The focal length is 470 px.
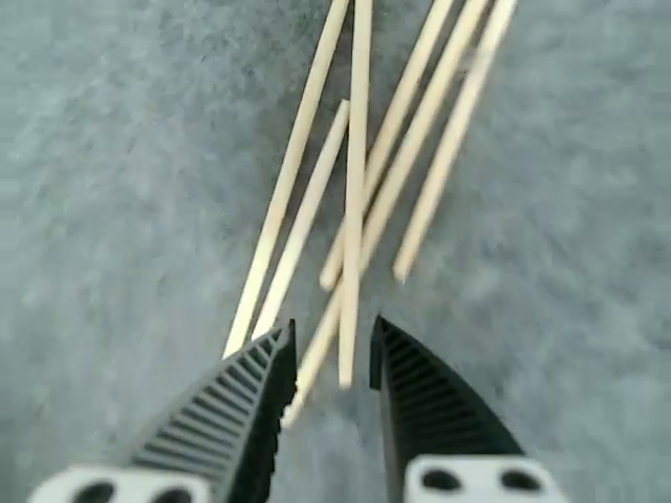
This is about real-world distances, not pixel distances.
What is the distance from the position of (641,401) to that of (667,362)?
1.6cm

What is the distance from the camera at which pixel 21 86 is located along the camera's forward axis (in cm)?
17.2

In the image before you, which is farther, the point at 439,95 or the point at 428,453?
the point at 439,95

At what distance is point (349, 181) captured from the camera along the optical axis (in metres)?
0.16

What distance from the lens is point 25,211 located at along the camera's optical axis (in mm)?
174

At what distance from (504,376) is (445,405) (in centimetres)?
8.4

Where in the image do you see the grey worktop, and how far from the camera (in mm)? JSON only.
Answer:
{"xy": [127, 157], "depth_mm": 169}

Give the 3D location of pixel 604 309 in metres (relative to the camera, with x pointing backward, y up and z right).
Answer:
(-0.161, -0.019, 0.091)

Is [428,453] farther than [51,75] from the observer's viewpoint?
No

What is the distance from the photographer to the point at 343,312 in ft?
0.54

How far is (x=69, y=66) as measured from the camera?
0.557ft

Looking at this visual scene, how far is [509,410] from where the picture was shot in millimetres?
165

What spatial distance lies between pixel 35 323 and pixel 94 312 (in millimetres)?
24

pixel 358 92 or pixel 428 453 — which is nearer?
pixel 428 453

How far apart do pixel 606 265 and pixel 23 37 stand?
0.22m

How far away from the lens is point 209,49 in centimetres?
16.5

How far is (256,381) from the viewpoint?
0.322ft

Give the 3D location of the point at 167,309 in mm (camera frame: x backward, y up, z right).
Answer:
(-172, -21, -60)
